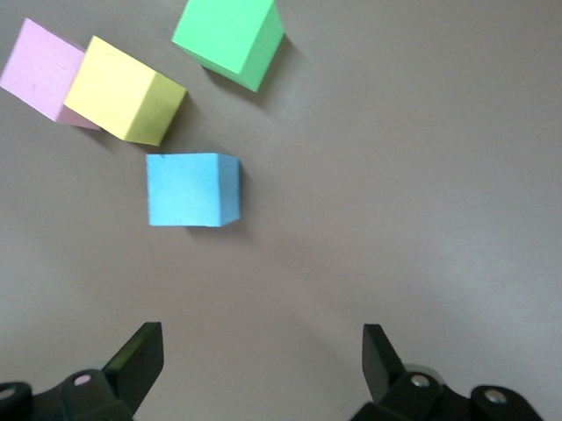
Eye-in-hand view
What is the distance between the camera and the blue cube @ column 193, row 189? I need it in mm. 273 millimetres
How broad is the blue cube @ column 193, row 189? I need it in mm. 58 millimetres
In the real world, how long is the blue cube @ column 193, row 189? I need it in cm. 8.4 centimetres
